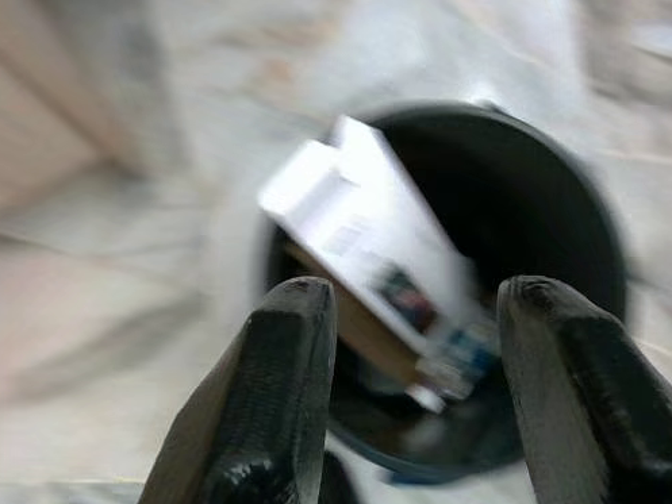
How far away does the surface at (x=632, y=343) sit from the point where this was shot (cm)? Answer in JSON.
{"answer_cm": 7}

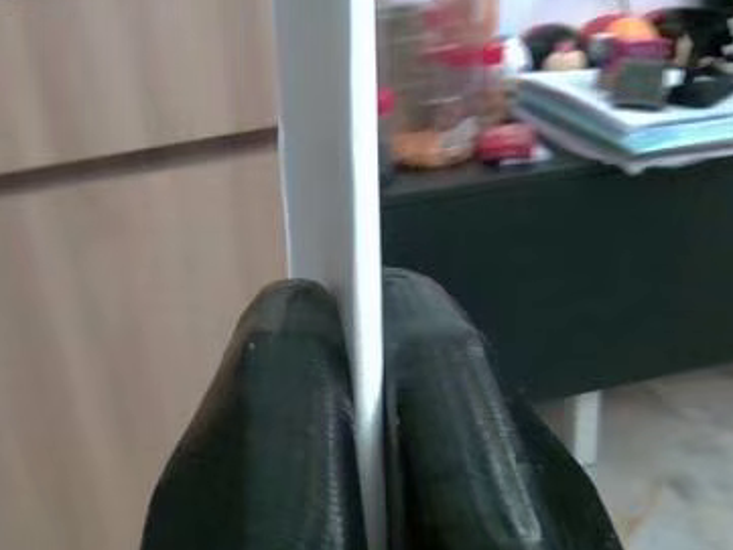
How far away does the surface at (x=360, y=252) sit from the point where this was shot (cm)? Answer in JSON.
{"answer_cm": 7}

